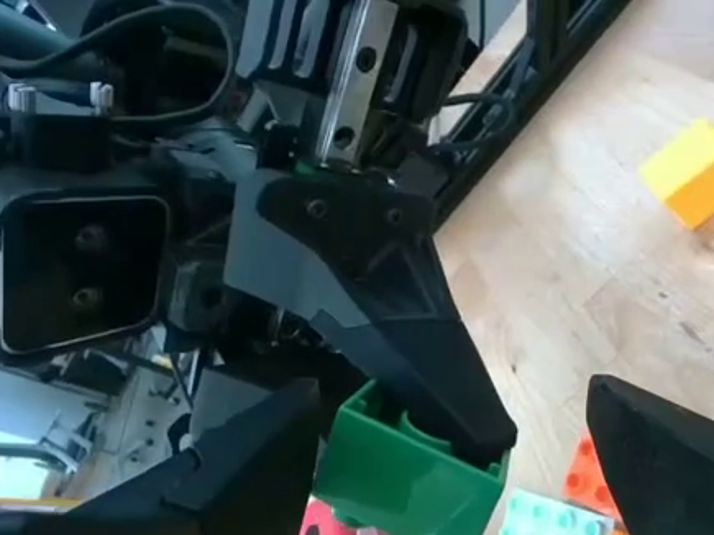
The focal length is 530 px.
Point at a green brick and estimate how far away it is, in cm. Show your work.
Location: (394, 484)
Edges: (331, 438), (488, 520)
Apparent span = sqrt((488 - 331)^2 + (520 - 438)^2) = 177 px
True span ≈ 3.3 cm
Distance from the camera = focal length * true span / apparent span = 530 * 3.3 / 177 = 9.9 cm
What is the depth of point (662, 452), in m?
0.080
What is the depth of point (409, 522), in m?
0.101
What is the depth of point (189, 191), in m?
0.136
